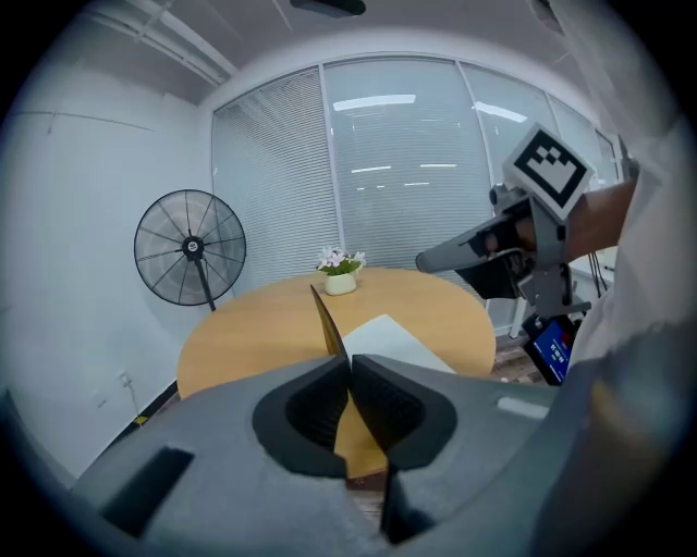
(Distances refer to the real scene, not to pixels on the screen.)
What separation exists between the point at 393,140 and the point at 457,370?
1250 millimetres

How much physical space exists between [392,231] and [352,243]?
285mm

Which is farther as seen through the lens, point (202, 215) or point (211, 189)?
point (211, 189)

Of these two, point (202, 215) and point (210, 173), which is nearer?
point (202, 215)

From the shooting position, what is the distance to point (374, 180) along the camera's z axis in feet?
3.226

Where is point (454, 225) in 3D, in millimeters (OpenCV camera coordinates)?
(727, -335, 992)

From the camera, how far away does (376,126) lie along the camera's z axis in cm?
87.5

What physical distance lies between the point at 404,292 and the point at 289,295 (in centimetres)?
46.9

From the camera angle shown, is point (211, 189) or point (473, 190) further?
point (211, 189)

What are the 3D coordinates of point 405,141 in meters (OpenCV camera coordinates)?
(0.376, -0.881, 0.883)

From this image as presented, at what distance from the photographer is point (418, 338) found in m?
0.330

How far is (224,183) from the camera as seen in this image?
109.3 cm

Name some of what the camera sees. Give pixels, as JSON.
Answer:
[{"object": "standing fan", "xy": [192, 249]}, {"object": "white page", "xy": [390, 339]}]

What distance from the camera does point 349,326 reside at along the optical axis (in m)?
0.408

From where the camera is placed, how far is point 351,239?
1.109m

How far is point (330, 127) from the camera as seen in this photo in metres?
0.904

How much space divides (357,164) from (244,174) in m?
0.898

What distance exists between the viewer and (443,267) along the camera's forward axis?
0.155 meters
